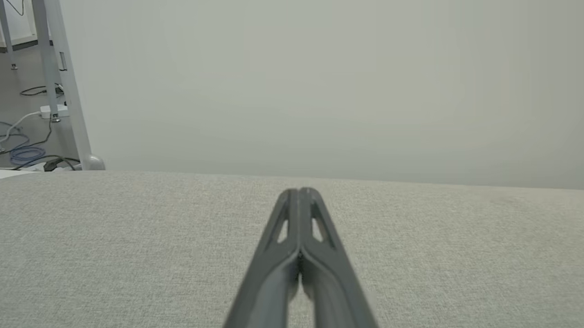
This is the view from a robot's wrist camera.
### How far back from the lens is the spot at 28,147? Round it.
49 in

### Depth of the spot at 547,130 from the viewer? Round it.
27 in

### What depth would a depth sensor at the camera report for the spot at 493,164? Round it.
28 in

